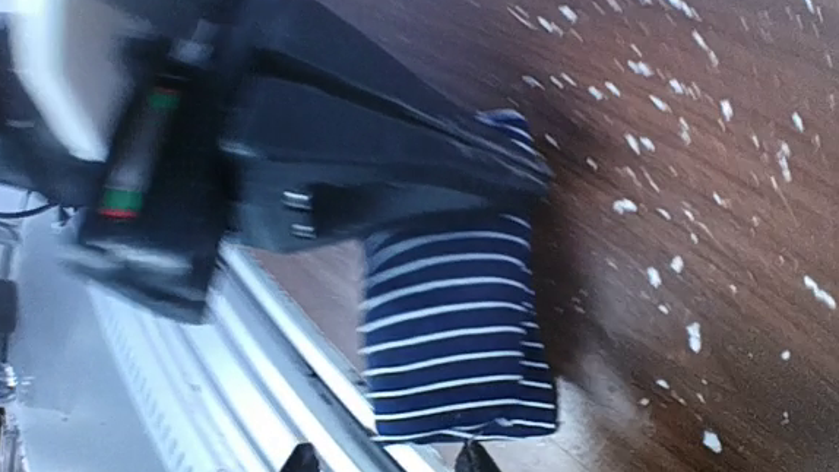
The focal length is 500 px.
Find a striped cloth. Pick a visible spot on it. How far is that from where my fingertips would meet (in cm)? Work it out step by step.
Where the fingertips would meet: at (387, 465), depth ≈ 9.2 cm
Striped cloth: at (458, 371), depth ≈ 12.7 cm
Forward = object depth - fingertip depth = 12.7 - 9.2 = 3.5 cm
Right of the fingertips ≈ 1.9 cm
Down from the fingertips ≈ -0.8 cm
Straight-line distance = √(forward² + right² + down²) = √(3.5² + 1.9² + (-0.8)²) = 4.1 cm
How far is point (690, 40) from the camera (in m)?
0.136
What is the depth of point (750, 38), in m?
0.123
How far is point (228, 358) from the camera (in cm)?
24.9
